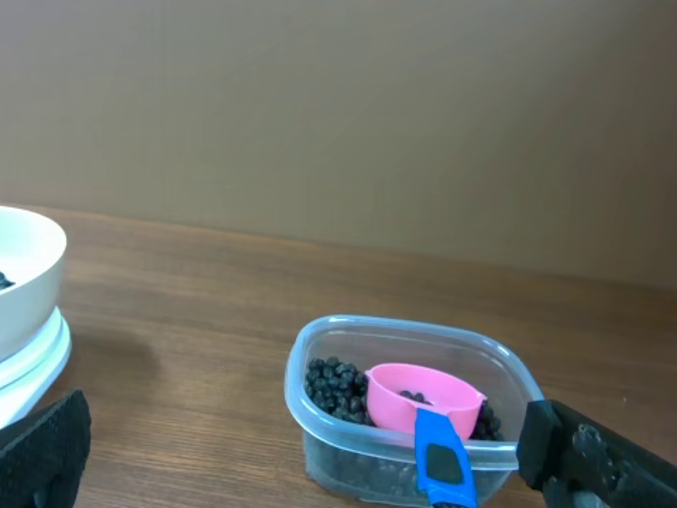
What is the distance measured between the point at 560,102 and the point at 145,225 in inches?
21.66

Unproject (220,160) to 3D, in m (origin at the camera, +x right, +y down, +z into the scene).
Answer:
(-0.155, -0.123, 0.592)

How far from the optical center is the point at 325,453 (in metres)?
0.266

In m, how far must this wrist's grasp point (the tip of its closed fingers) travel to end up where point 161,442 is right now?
0.254

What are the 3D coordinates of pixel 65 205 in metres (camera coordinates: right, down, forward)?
(-0.383, -0.068, 0.617)

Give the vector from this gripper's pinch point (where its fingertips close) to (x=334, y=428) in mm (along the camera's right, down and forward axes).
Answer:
(4, 58, 149)

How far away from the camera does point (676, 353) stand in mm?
513

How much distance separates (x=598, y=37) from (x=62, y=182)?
2.275 ft

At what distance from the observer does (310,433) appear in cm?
25.1

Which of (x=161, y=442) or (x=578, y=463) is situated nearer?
(x=578, y=463)

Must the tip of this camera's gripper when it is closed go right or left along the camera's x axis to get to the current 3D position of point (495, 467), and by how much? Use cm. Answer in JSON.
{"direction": "right", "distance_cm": 8.8}

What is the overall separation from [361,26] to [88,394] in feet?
1.531

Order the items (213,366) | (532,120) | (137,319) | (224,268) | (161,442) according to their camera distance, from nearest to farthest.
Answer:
(161,442) → (213,366) → (137,319) → (224,268) → (532,120)

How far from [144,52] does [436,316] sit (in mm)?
462

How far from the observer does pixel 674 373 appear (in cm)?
47.7

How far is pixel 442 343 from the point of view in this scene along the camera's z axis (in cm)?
34.4

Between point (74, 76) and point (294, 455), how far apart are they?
521mm

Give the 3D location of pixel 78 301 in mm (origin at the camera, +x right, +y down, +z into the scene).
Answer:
(-253, 46, 430)

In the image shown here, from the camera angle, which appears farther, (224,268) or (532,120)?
(532,120)

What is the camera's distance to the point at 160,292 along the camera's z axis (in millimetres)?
464

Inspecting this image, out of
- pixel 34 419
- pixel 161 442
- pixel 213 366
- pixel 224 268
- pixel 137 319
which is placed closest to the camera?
pixel 34 419

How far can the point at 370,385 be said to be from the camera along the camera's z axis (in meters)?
0.299

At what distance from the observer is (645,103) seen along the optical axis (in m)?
0.563

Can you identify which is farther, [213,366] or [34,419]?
[213,366]

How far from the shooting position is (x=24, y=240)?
354mm

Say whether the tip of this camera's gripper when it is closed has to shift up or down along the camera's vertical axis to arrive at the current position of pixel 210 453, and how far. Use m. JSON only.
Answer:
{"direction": "down", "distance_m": 0.099}

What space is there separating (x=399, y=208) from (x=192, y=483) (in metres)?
0.433
